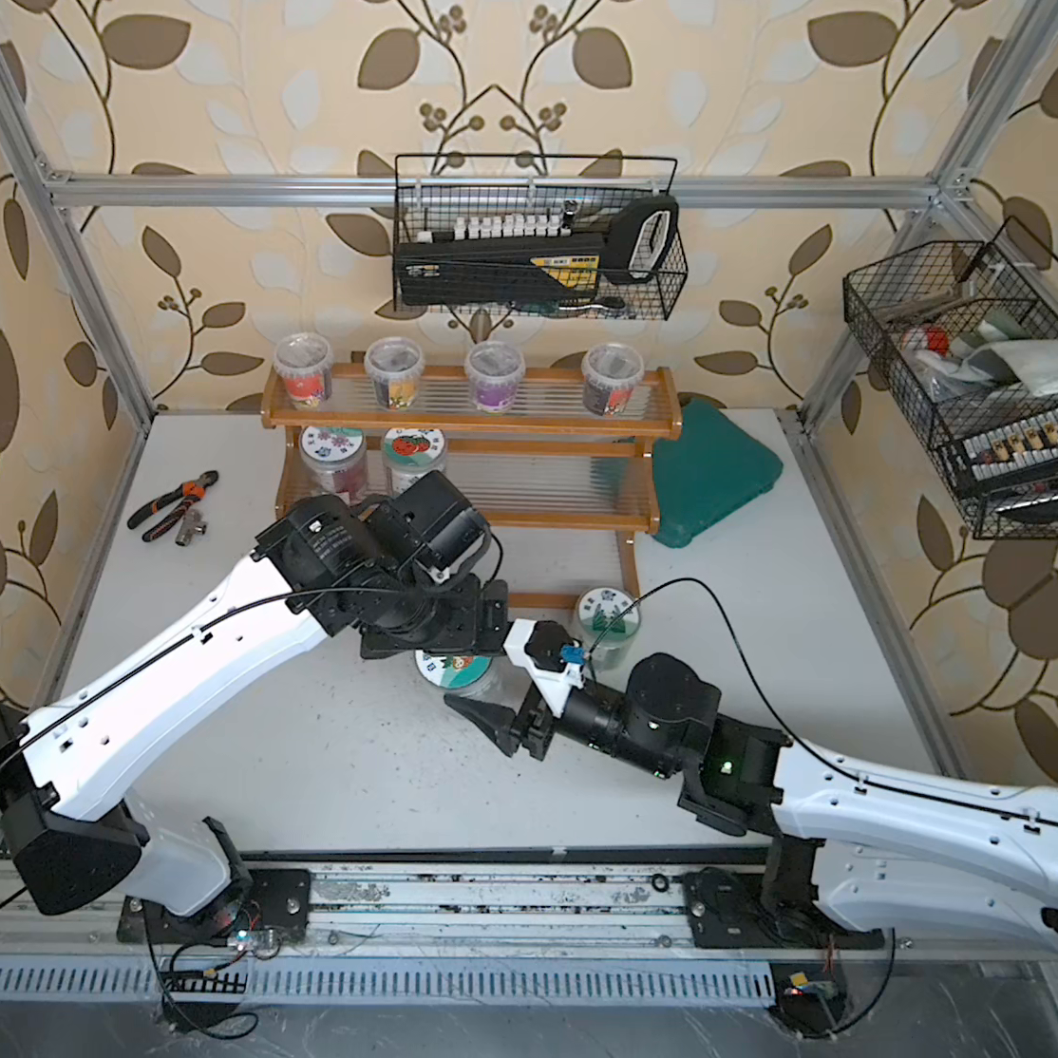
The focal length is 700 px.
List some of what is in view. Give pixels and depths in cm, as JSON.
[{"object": "green plastic tool case", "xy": [706, 471], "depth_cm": 76.4}]
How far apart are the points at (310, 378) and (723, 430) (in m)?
0.72
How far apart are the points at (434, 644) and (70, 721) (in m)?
0.28
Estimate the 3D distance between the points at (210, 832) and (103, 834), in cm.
24.3
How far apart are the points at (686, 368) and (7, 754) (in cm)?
110.8
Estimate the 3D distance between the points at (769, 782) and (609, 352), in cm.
46.9
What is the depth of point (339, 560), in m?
0.44
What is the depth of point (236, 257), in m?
1.03
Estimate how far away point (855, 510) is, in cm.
116.1
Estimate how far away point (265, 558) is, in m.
0.45
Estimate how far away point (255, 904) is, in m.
0.75
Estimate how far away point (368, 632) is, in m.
0.62
